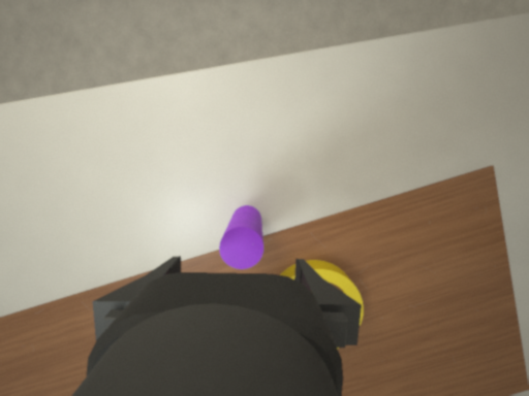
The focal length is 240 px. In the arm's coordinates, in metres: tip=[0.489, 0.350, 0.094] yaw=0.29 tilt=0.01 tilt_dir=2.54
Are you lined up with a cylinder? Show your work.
Cylinder: pixel (243, 238)
Going straight down, the gripper lands at: (241, 252)
Gap right in the picture ≈ 0.001 m
Gap up in the picture ≈ 0.010 m
Picture right, in the arm's axes = (cos(yaw), sin(yaw)) = (cos(0.29), sin(0.29)) = (0.958, 0.286)
Picture up, in the arm's axes = (-sin(yaw), cos(yaw)) = (-0.286, 0.958)
Move = gap right × picture right + gap up × picture up = 0.001 × (0.958, 0.286) + 0.010 × (-0.286, 0.958) = (-0.002, 0.010) m
Target = tip + move = (0.489, 0.350) + (-0.002, 0.010) = (0.487, 0.360) m
Length of the move = √((-0.002)² + 0.010²) = 0.010 m
Lined up (within 0.02 m)? 0.010 < 0.02, so yes
